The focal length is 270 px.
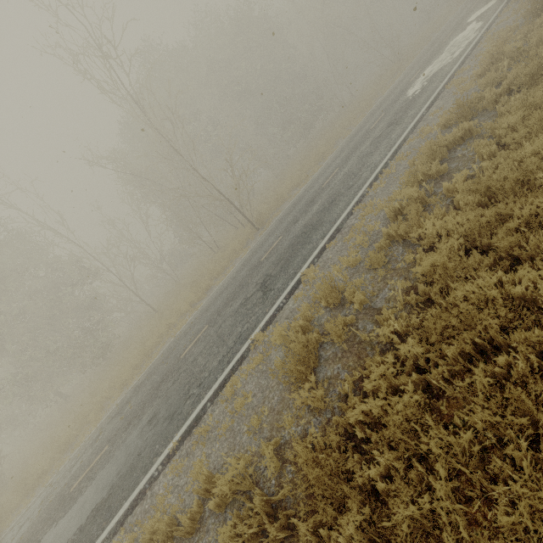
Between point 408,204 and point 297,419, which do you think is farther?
point 408,204

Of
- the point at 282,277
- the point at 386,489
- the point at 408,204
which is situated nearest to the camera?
the point at 386,489

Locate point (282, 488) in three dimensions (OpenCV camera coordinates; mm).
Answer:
(155, 3167, 3967)

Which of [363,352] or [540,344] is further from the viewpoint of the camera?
[363,352]

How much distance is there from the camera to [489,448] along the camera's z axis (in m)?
2.82

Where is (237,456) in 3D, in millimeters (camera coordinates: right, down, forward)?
(-630, 3398, 4977)

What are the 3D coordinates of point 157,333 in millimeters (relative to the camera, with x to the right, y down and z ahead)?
(-6732, 3679, 16016)

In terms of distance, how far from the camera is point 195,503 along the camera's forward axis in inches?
181

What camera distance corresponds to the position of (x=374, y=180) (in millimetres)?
9633

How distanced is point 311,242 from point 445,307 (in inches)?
221

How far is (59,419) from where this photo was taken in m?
18.6

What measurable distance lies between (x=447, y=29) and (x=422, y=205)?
24070 millimetres

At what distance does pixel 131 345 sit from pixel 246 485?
18076mm

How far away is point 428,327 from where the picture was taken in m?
3.85

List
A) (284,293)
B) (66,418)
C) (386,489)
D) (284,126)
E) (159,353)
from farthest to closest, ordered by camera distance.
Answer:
(284,126) > (66,418) > (159,353) > (284,293) > (386,489)

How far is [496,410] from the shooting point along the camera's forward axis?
2447mm

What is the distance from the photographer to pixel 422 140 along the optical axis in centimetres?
943

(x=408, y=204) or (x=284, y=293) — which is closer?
(x=408, y=204)

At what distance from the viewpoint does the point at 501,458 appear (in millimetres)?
2672

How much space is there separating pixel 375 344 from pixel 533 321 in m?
2.08

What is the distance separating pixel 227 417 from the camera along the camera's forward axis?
6.03 meters

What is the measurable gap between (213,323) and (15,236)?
20547 millimetres

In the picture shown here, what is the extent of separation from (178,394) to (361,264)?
6444 millimetres
